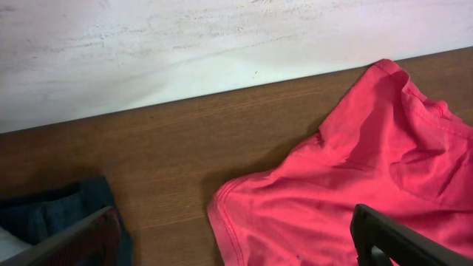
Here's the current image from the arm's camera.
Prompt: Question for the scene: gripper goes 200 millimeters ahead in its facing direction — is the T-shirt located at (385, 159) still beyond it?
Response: no

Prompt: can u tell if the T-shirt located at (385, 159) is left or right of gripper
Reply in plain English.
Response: Right, I think.

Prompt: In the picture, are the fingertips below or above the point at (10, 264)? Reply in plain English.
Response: In the picture, the fingertips are above the point at (10, 264).

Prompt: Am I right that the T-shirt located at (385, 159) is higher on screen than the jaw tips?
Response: Yes.

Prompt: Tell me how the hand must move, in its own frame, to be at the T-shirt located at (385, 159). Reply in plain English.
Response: It's 176 millimeters to the right, 80 millimeters down and 171 millimeters forward in the gripper's frame.

